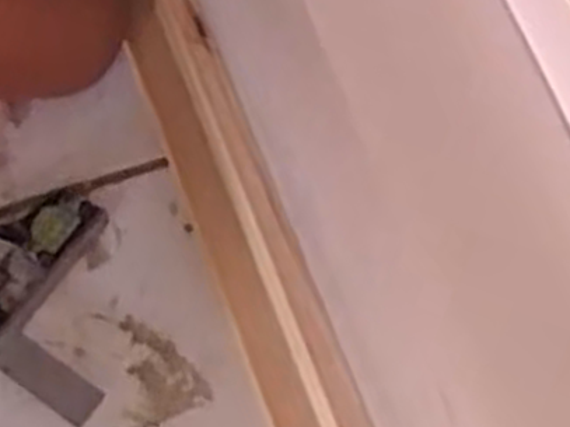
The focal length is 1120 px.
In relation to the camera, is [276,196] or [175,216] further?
[175,216]

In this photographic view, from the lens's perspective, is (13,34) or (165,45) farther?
(165,45)

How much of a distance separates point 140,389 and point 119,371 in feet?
0.053

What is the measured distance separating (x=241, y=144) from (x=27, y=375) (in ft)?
0.579

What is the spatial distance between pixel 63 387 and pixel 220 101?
0.183 m

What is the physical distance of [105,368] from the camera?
0.632m

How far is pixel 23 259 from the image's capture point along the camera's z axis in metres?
0.651

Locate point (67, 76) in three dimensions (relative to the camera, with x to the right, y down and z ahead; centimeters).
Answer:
(-12.7, -8.1, 65.4)

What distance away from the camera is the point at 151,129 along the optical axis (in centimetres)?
69.1

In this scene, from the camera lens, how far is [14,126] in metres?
0.691

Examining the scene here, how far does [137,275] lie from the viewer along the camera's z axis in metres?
0.657

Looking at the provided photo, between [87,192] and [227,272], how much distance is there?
0.098 meters

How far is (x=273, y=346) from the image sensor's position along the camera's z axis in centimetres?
64.5

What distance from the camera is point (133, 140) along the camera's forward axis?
0.688 m

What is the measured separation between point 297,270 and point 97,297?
13.6 centimetres

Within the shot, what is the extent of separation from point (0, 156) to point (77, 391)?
16.1 centimetres

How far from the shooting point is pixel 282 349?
645 mm

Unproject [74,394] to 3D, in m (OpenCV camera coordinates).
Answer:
(-0.117, 0.101, 0.615)

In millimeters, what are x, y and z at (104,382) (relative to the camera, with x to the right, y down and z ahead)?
(-103, 97, 629)

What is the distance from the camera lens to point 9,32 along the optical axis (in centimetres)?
63.2
